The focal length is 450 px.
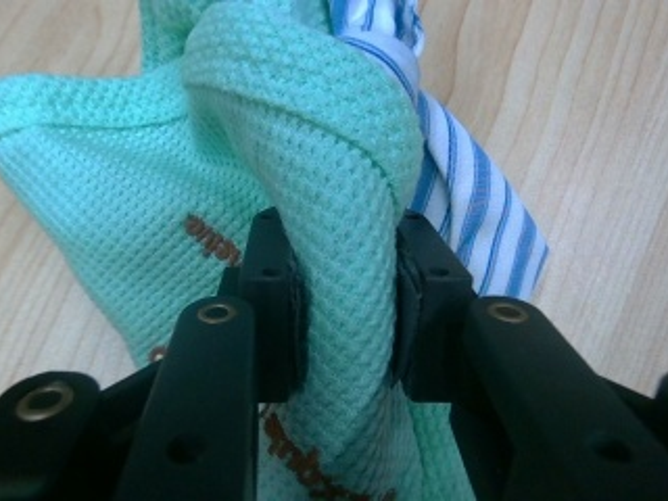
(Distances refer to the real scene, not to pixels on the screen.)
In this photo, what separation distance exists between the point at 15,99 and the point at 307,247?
100 millimetres

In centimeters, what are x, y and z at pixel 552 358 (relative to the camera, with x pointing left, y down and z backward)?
(-3.1, 1.5, -6.6)

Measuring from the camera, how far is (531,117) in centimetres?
14.6

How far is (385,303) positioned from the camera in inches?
3.33

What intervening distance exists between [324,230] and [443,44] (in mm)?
102

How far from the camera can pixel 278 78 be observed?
0.082 m

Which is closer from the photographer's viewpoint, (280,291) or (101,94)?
(280,291)

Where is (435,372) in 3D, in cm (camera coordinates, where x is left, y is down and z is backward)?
(-1.9, 2.3, -8.5)

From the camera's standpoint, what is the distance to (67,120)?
12.3 centimetres

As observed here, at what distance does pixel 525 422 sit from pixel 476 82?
12.2 centimetres

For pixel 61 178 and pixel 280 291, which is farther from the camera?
pixel 61 178

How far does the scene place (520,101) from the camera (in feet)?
0.483

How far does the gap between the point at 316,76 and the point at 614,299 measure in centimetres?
10.7

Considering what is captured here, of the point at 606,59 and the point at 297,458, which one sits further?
the point at 606,59

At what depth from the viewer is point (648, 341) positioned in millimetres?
130

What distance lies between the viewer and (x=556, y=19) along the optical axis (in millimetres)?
154

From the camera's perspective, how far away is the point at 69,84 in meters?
0.123
